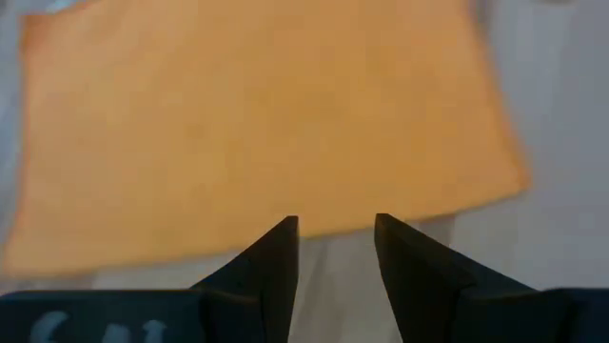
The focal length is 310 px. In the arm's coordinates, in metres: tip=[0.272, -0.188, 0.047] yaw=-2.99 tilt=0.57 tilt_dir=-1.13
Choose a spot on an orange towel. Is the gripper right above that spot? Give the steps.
Orange towel: at (231, 113)
Spot straight below the gripper: (346, 231)
Error right in the image ≈ -0.068 m
Error up in the image ≈ 0.071 m
Image right, in the arm's axes = (cos(yaw), sin(yaw)) = (cos(-2.99), sin(-2.99)) = (-0.989, -0.151)
Image up, in the arm's axes = (-sin(yaw), cos(yaw)) = (0.151, -0.989)
Move = error right · image right + error up · image up = -0.068 · (-0.989, -0.151) + 0.071 · (0.151, -0.989) = (0.078, -0.060) m
Target = tip + move = (0.272, -0.188) + (0.078, -0.060) = (0.350, -0.248) m
Length of the move = √(0.078² + (-0.060)²) = 0.098 m
Lined up (within 0.02 m)? 0.098 ≥ 0.02, so no
